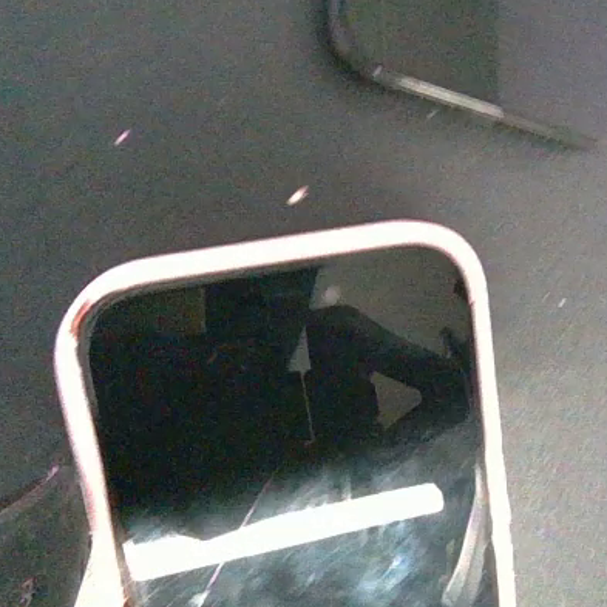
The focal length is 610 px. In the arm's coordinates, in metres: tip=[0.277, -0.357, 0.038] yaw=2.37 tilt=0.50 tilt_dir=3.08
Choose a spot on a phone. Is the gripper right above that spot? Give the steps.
Phone: at (521, 27)
Where the gripper would land: (324, 464)
Offset right in the picture ≈ 0.041 m
Offset up in the picture ≈ 0.084 m
Picture right, in the arm's axes = (cos(yaw), sin(yaw)) = (cos(2.37), sin(2.37)) = (-0.717, 0.697)
Picture up, in the arm's axes = (-sin(yaw), cos(yaw)) = (-0.697, -0.717)
Move = offset right × picture right + offset up × picture up = 0.041 × (-0.717, 0.697) + 0.084 × (-0.697, -0.717) = (-0.088, -0.032) m
Target = tip + move = (0.277, -0.357) + (-0.088, -0.032) = (0.189, -0.389) m
Distance to move = √((-0.088)² + (-0.032)²) = 0.094 m
Lined up (within 0.02 m)? 0.094 ≥ 0.02, so no
